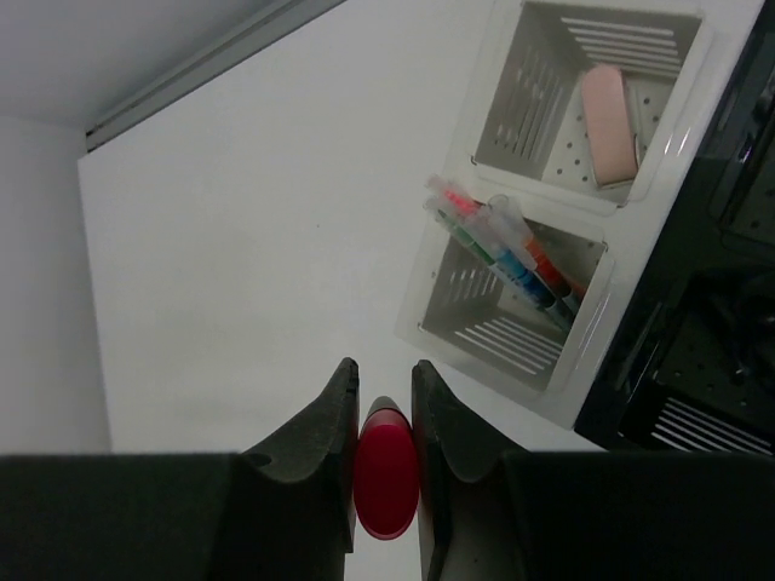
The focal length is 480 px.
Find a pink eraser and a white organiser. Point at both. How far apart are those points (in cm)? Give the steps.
Pink eraser: pixel (603, 93), depth ≈ 25.4 cm
White organiser: pixel (458, 315), depth ≈ 29.0 cm
Offset in the image plane ≈ 14.1 cm
Depth offset = 29.0 - 25.4 = 3.6 cm
Total distance = √(offset in the image plane² + depth offset²) = √(14.1² + 3.6²) = 14.6 cm
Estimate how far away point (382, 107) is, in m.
0.418
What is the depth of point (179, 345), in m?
0.644
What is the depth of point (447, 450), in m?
0.076
